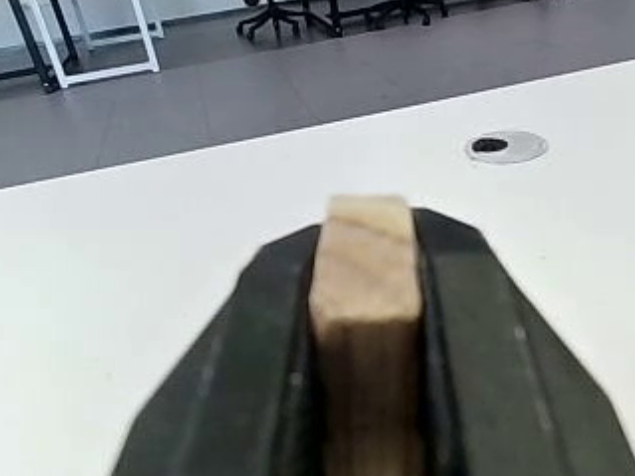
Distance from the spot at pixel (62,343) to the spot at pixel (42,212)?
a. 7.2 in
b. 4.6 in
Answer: a.
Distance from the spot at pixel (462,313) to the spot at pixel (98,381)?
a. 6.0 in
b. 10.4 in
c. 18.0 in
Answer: b.
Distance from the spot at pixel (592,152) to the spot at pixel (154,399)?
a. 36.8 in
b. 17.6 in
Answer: b.
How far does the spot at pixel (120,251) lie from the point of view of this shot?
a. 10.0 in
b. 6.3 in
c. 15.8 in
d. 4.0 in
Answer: c.
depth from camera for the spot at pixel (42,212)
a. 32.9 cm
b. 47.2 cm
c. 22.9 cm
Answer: b.
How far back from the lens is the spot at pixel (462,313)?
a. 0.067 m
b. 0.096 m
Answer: a.
